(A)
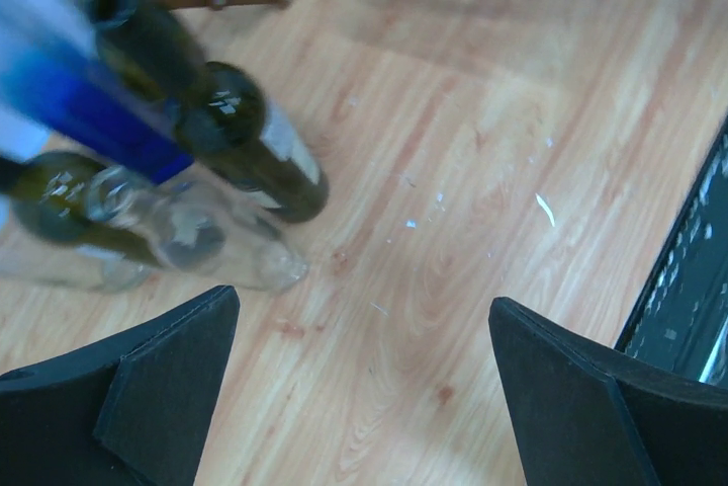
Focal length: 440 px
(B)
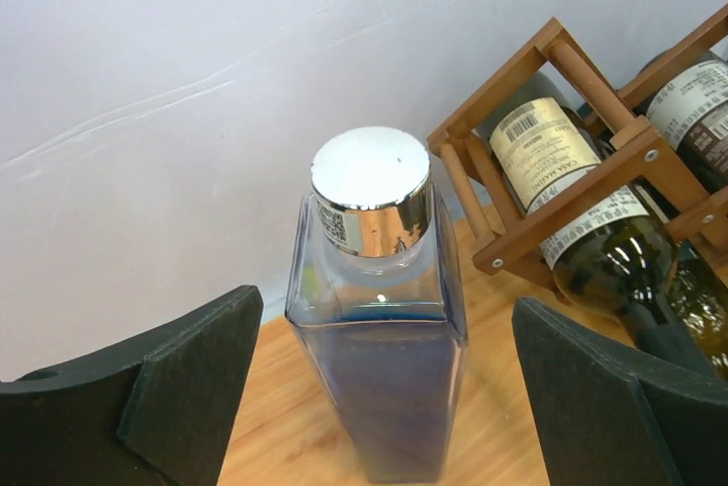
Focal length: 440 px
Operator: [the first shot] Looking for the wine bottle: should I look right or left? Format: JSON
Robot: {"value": "left"}
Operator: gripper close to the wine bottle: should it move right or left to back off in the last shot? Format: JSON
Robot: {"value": "left"}
